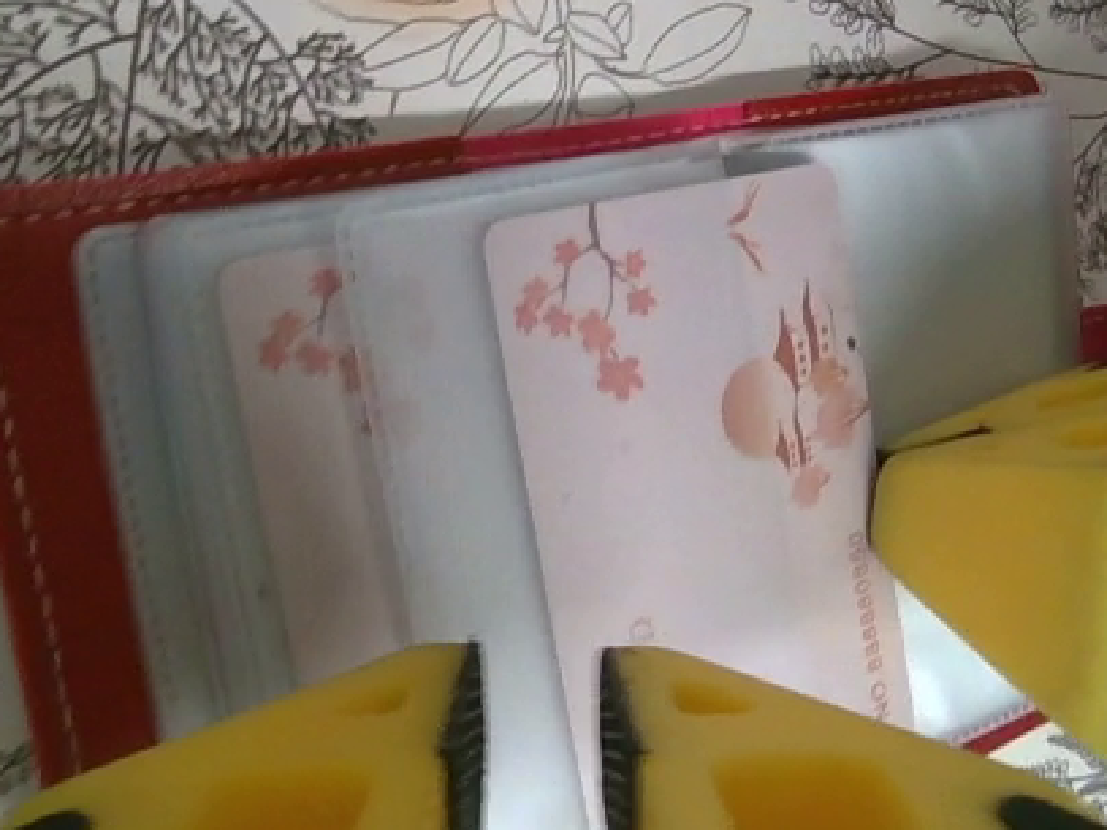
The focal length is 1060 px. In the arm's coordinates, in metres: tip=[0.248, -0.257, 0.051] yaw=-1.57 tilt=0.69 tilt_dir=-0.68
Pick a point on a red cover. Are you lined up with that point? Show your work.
Red cover: at (12, 467)
Spot straight below the gripper: (438, 633)
Error right in the image ≈ -0.043 m
Error up in the image ≈ 0.020 m
Image right, in the arm's axes = (cos(yaw), sin(yaw)) = (cos(-1.57), sin(-1.57)) = (0.001, -1.000)
Image up, in the arm's axes = (-sin(yaw), cos(yaw)) = (1.000, 0.001)
Move = error right × image right + error up × image up = -0.043 × (0.001, -1.000) + 0.020 × (1.000, 0.001) = (0.020, 0.043) m
Target = tip + move = (0.248, -0.257) + (0.020, 0.043) = (0.268, -0.214) m
Length of the move = √(0.020² + 0.043²) = 0.047 m
Lined up (within 0.02 m)? 0.047 ≥ 0.02, so no
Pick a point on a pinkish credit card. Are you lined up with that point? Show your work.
Pinkish credit card: at (690, 413)
Spot straight below the gripper: (438, 633)
Error right in the image ≈ 0.033 m
Error up in the image ≈ 0.023 m
Image right, in the arm's axes = (cos(yaw), sin(yaw)) = (cos(-1.57), sin(-1.57)) = (0.001, -1.000)
Image up, in the arm's axes = (-sin(yaw), cos(yaw)) = (1.000, 0.001)
Move = error right × image right + error up × image up = 0.033 × (0.001, -1.000) + 0.023 × (1.000, 0.001) = (0.023, -0.033) m
Target = tip + move = (0.248, -0.257) + (0.023, -0.033) = (0.271, -0.290) m
Length of the move = √(0.023² + (-0.033)²) = 0.040 m
Lined up (within 0.02 m)? 0.040 ≥ 0.02, so no
